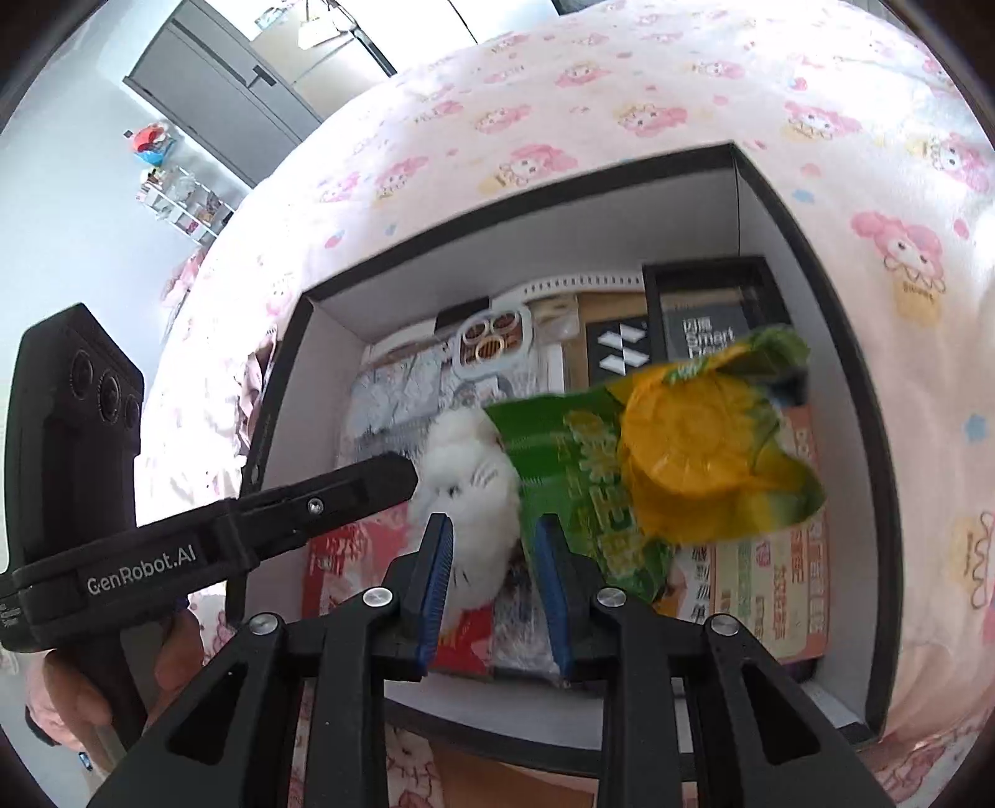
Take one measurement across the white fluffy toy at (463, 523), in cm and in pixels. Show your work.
True size ≈ 9.5 cm
Endpoints: (462, 409), (464, 611)
Size in pixels = √((464 − 462)² + (611 − 409)²) = 202 px
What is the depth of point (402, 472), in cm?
13.2
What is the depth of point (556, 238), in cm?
19.7
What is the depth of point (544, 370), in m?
0.205
